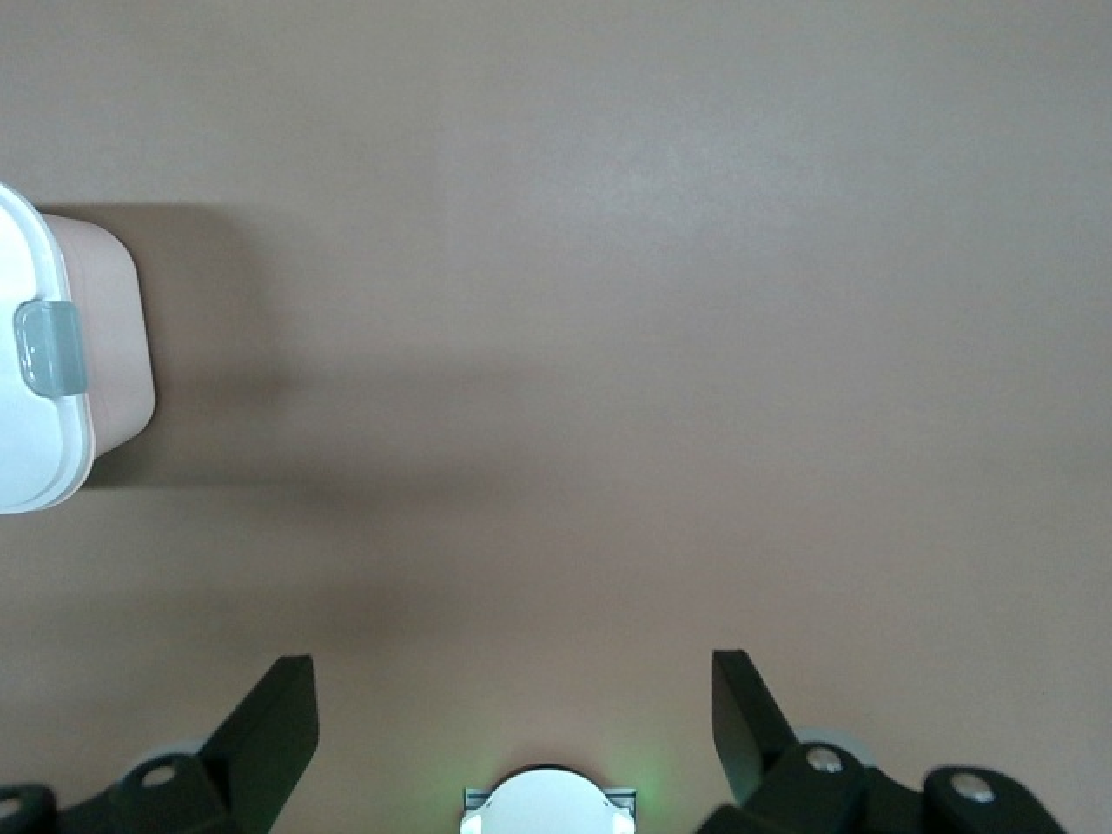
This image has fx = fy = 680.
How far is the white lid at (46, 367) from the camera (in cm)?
49.4
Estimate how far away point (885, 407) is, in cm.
62.9
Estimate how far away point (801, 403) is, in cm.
62.8
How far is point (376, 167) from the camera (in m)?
0.577
